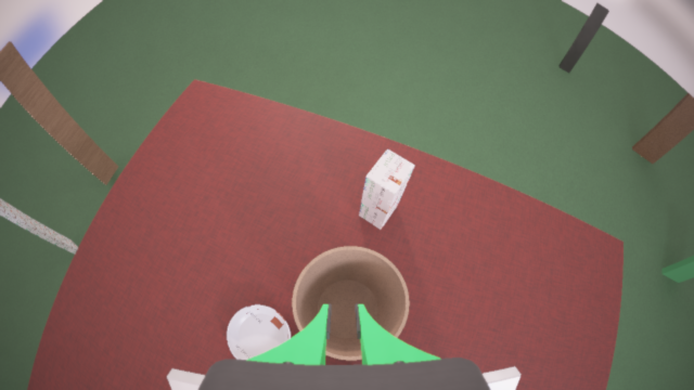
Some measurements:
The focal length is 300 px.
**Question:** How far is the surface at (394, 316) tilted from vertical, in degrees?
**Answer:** 7 deg

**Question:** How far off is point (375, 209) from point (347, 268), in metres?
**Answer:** 0.08 meters

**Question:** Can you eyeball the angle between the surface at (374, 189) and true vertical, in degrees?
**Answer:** 1 deg

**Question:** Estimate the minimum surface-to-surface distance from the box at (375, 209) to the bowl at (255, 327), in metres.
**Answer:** 0.17 meters

